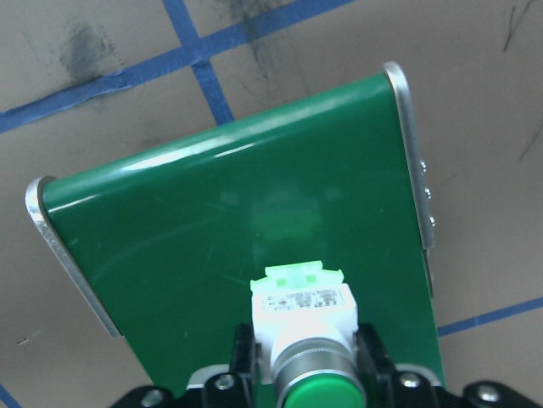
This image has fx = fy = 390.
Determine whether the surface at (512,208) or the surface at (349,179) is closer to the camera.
The surface at (349,179).
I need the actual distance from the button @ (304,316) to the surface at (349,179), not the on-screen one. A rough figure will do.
6 cm.
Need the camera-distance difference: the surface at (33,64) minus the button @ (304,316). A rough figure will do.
6 cm.
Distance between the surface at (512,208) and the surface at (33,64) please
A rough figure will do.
30 cm.
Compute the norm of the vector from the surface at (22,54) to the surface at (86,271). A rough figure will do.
12 cm.
